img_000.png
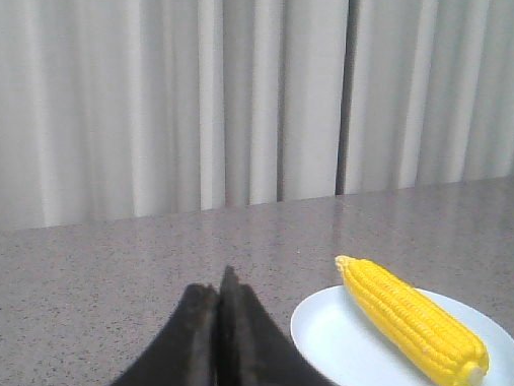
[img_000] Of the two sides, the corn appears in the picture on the right.
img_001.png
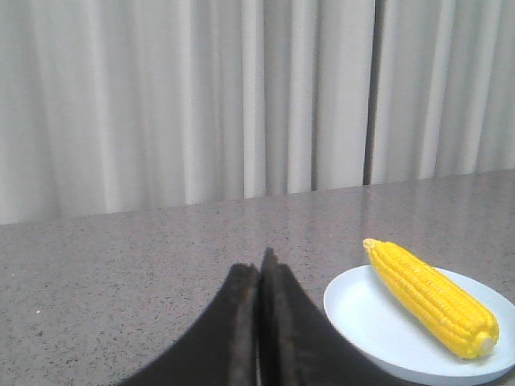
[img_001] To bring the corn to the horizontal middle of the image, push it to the left.
